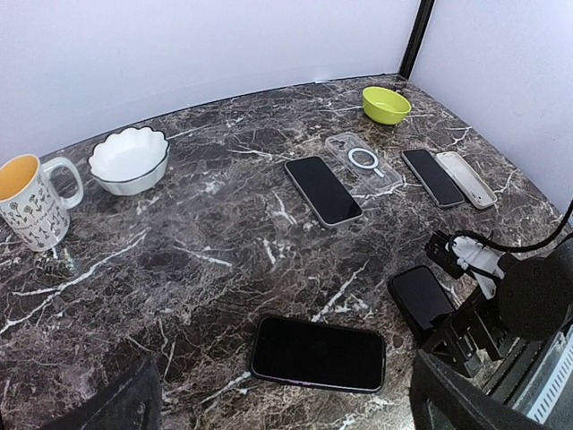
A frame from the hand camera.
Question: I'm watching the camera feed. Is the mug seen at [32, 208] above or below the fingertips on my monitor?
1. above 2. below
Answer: 1

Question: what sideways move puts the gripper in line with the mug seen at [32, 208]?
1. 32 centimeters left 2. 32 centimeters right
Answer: 1

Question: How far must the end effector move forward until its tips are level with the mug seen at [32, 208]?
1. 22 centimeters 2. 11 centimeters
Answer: 1

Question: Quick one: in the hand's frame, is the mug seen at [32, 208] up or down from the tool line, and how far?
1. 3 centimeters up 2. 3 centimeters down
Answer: 2

